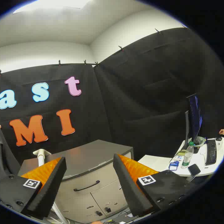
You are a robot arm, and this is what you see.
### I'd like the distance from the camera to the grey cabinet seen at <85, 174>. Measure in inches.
It's roughly 11.6 inches from the lens.

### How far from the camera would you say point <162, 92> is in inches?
Approximately 34.4 inches.

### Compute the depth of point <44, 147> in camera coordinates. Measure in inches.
Its depth is about 33.4 inches.

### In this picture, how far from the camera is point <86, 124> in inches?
It's about 49.2 inches away.

